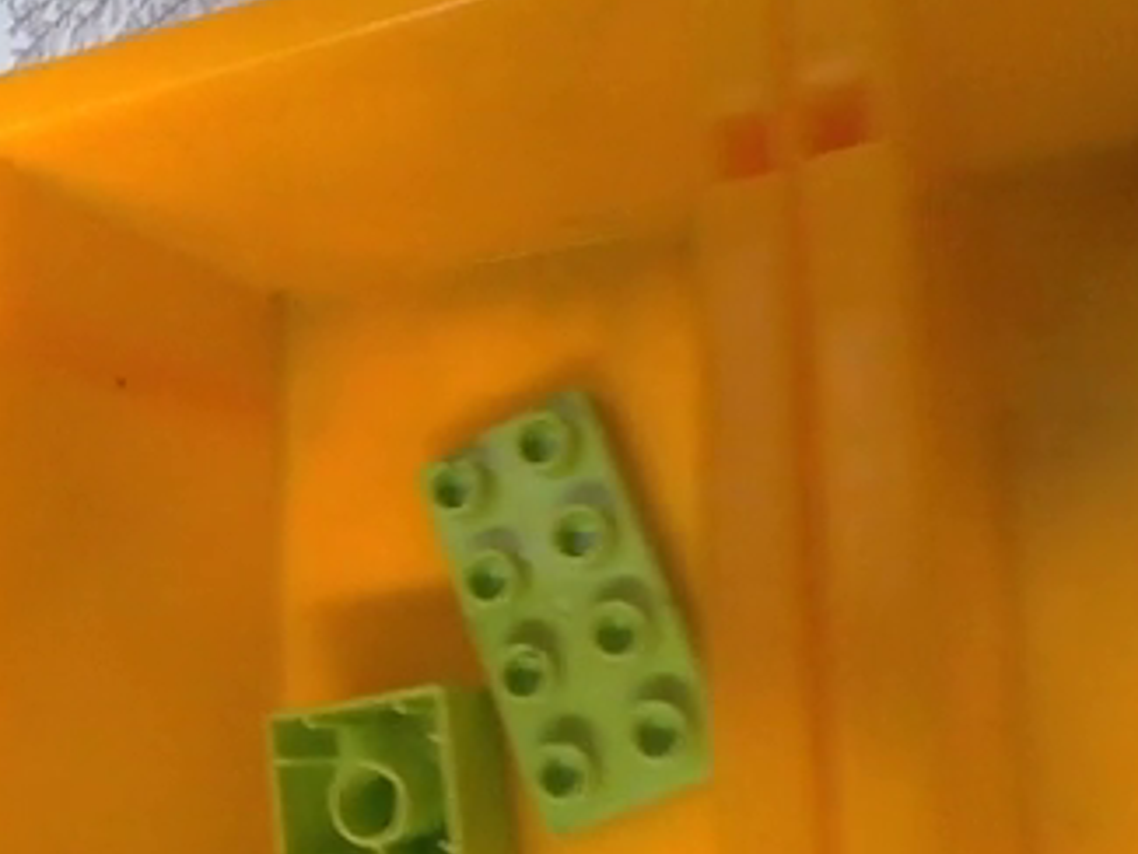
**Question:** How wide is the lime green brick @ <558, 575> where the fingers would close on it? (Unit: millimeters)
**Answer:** 32 millimeters

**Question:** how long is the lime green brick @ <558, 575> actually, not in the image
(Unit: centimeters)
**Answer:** 6.3 centimeters

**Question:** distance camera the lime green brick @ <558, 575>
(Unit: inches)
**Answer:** 8.3 inches

